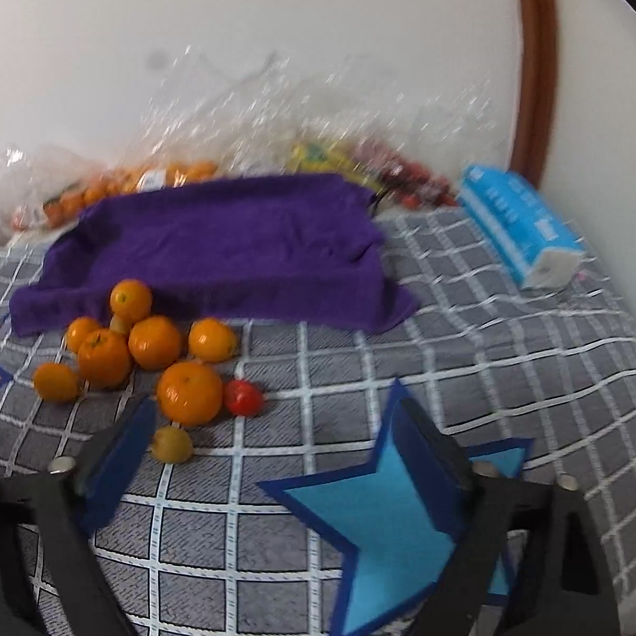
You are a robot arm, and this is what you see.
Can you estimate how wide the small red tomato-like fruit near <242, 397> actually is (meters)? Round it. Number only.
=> 0.03
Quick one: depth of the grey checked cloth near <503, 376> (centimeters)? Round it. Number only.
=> 18
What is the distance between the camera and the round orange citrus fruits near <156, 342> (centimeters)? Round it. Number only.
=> 22
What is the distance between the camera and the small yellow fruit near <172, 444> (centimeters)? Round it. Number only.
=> 17
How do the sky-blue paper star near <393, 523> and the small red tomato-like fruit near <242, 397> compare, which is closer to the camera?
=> sky-blue paper star
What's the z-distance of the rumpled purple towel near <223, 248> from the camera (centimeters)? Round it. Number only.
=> 33
